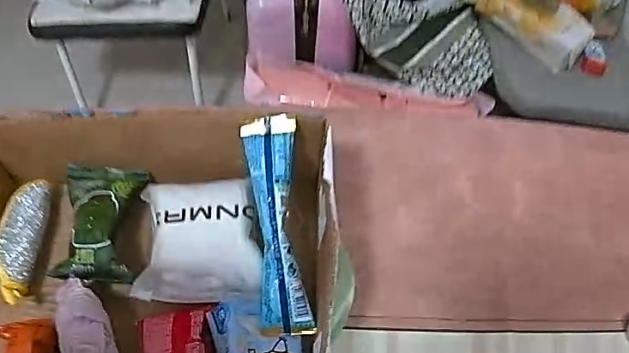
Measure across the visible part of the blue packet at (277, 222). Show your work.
True span ≈ 17.0 cm
Edges: (267, 117), (288, 335)
Apparent span = √((288 − 267)² + (335 − 117)²) = 219 px
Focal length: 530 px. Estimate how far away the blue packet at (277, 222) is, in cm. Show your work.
Depth = focal length × true span / apparent span = 530 × 17.0 / 219 = 41.1 cm
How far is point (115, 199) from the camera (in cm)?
46.1
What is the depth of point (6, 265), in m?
0.441
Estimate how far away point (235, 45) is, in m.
1.557
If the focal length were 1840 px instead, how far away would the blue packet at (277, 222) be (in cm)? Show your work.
Depth = focal length × true span / apparent span = 1840 × 17.0 / 219 = 142.8 cm
